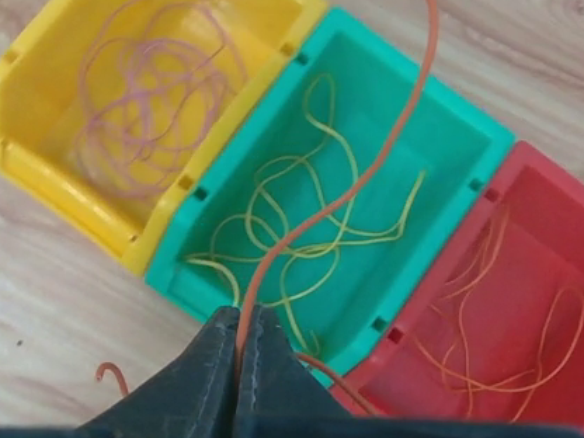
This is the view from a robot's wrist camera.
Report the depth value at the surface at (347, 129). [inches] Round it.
16 inches

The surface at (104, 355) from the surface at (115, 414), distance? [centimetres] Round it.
30 centimetres

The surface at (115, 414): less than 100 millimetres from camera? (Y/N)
Y

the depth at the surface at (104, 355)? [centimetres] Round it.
37 centimetres

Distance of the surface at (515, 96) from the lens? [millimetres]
412 millimetres

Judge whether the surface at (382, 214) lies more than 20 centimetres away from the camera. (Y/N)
Y

